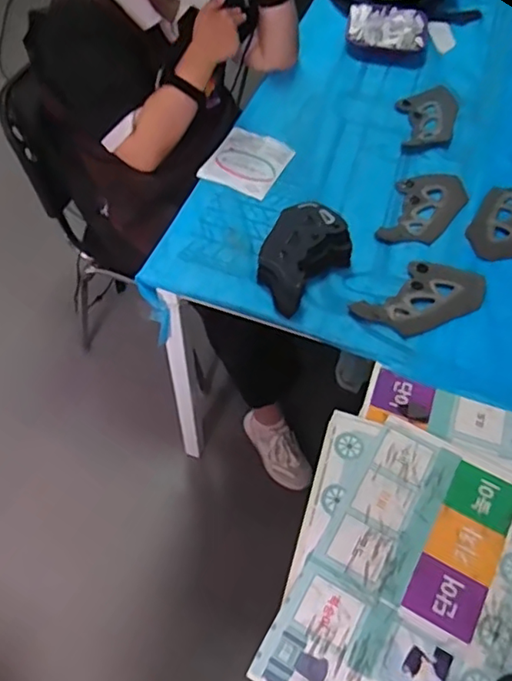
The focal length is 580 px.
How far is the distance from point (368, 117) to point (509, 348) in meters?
0.60

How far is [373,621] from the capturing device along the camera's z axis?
0.66 m

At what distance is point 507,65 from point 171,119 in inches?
30.20

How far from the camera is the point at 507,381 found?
33.89 inches

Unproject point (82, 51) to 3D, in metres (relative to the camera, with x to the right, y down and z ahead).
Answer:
(-0.340, -0.566, 1.154)

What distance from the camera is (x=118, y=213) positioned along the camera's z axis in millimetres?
1275

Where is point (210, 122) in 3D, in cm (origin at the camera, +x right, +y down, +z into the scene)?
(-10.0, -47.5, 128.0)

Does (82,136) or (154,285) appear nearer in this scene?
(154,285)

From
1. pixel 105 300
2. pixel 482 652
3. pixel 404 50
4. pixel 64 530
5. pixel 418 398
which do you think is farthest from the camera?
pixel 64 530

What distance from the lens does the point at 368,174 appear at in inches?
43.68

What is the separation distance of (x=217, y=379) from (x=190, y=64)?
844 millimetres

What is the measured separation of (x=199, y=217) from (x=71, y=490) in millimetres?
1437

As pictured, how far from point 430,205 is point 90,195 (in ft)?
2.39

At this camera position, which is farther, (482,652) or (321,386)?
(321,386)

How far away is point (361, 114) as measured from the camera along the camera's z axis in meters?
1.23

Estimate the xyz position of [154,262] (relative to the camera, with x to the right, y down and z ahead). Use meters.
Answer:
(-0.169, -0.131, 0.973)

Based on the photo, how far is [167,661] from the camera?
52.32 inches

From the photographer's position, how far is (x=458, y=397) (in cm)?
84.3

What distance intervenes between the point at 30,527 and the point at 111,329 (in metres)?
0.75

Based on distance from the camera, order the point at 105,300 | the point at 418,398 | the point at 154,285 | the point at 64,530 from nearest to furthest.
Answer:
the point at 418,398 → the point at 154,285 → the point at 105,300 → the point at 64,530

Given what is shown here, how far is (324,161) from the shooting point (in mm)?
1130

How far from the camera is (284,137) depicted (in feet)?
3.83

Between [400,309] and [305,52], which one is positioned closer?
[400,309]
